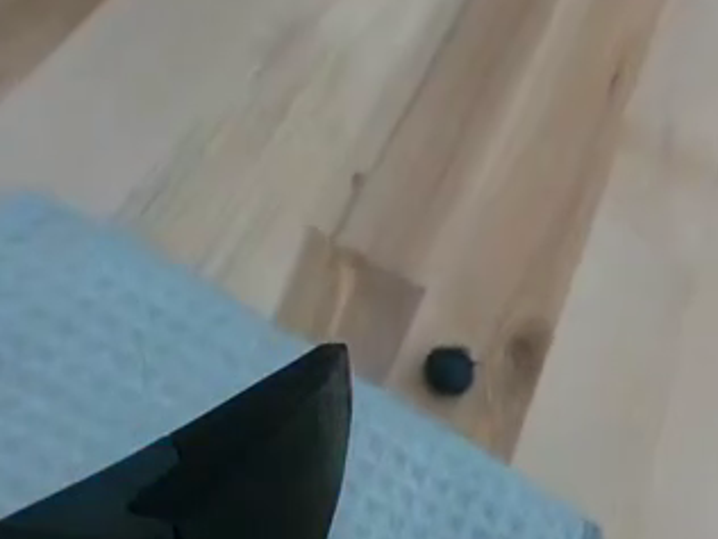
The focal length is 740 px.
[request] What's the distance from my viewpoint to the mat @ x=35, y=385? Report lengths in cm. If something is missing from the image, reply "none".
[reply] 18.2 centimetres
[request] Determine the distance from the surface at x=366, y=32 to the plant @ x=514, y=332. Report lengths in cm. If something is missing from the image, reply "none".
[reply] none
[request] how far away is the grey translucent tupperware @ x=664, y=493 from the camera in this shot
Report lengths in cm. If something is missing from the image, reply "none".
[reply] none
